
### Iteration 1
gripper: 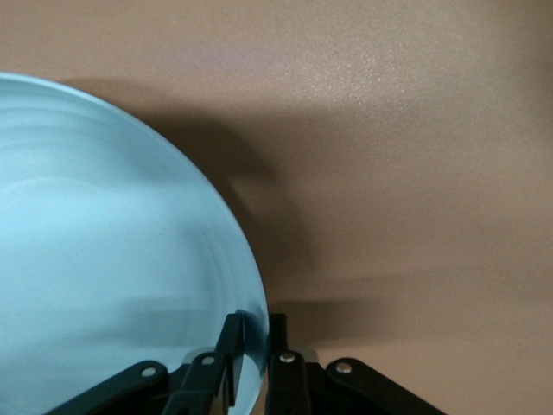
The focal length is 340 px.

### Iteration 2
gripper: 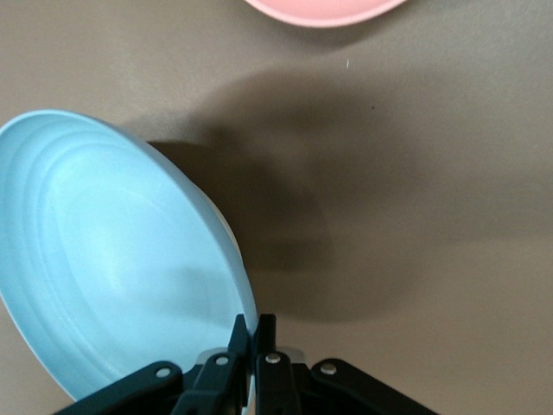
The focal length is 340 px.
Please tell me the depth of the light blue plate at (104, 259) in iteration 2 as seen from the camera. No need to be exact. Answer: About 22 centimetres.
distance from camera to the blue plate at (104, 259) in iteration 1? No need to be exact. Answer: About 15 centimetres.
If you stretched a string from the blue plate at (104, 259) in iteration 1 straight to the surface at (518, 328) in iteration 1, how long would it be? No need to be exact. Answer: About 20 centimetres.
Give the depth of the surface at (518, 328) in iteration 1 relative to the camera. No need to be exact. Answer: About 16 centimetres.
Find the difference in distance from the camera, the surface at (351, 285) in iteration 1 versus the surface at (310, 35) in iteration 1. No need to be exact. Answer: About 3 centimetres.
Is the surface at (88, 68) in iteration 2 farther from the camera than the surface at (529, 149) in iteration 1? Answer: Yes.
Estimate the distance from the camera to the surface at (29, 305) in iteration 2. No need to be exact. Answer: About 22 centimetres.
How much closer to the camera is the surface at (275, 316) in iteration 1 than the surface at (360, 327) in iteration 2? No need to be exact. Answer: 10 centimetres.
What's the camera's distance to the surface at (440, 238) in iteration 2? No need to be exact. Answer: About 21 centimetres.
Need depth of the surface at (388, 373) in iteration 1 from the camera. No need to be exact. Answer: About 17 centimetres.
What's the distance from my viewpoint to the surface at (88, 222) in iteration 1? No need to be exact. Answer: About 15 centimetres.
